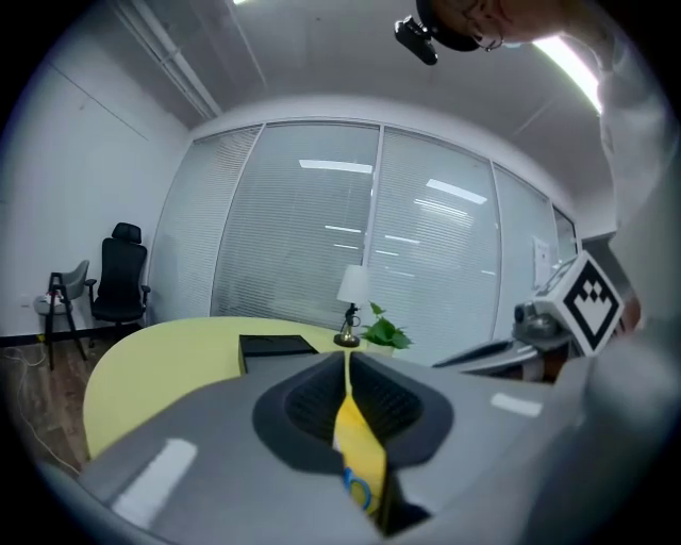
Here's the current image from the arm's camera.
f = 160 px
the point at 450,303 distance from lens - 964 millimeters.
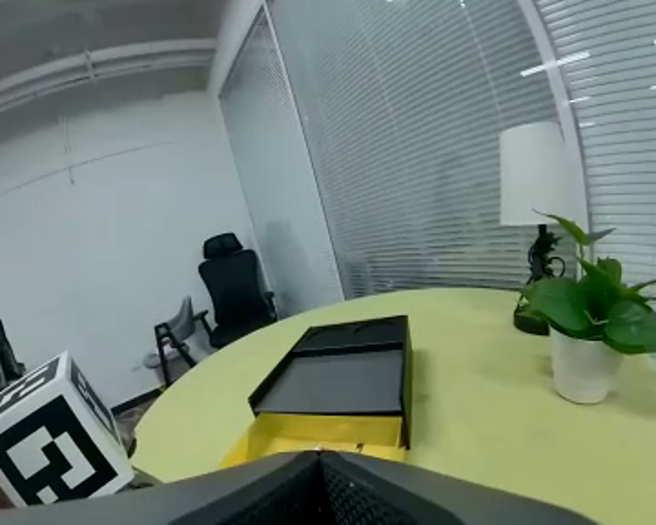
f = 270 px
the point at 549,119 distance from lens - 545 millimeters.
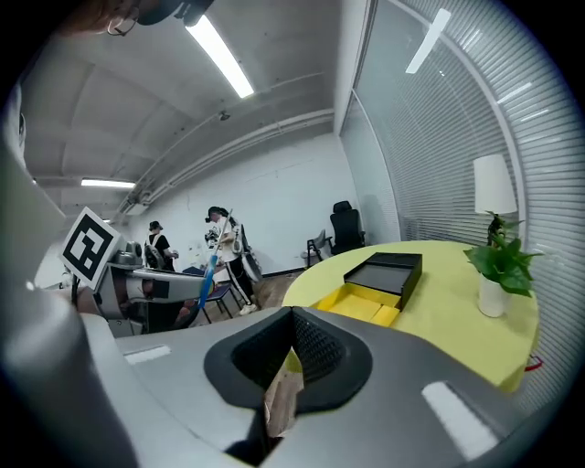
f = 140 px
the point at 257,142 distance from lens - 2272 millimeters.
